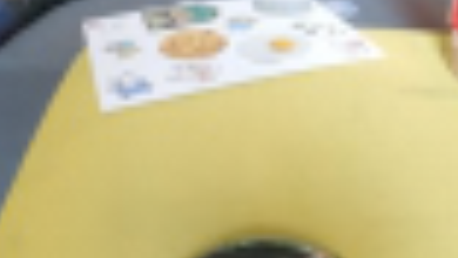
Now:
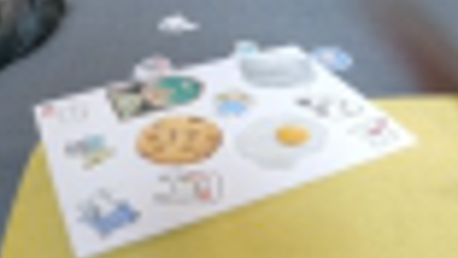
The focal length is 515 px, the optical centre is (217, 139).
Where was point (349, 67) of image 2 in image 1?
[354, 13]
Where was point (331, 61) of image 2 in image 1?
[339, 8]
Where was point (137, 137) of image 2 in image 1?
[161, 41]
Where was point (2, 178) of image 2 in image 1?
[52, 89]
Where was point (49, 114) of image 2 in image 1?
[95, 27]
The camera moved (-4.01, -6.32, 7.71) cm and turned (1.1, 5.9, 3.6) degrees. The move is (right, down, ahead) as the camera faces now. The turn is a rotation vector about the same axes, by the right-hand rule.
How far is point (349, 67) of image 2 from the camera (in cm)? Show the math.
Match in image 1: (354, 13)
Lens distortion: too large to triangulate
Depth by eye ≈ 46.4 cm
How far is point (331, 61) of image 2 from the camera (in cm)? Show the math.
Match in image 1: (339, 8)
Lens distortion: too large to triangulate
Depth by eye ≈ 47.1 cm
